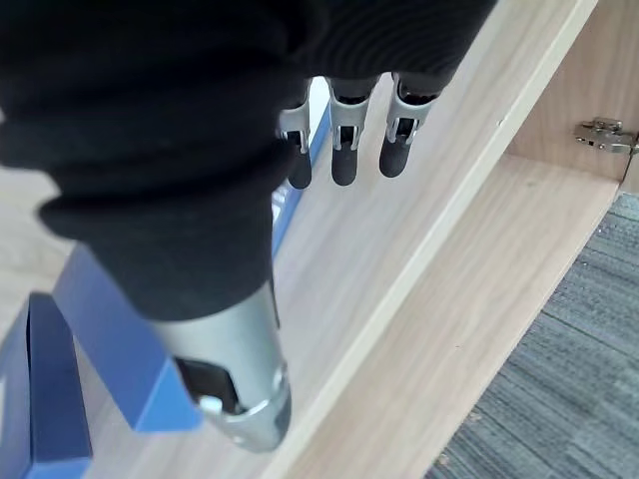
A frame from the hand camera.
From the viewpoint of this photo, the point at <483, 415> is 47.3cm away.
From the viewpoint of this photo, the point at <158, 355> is 15.3cm away.
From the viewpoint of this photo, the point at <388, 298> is 14.6cm away.
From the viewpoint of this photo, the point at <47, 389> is 25.3cm away.
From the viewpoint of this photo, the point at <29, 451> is 20.7cm away.
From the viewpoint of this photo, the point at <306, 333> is 16.4cm away.
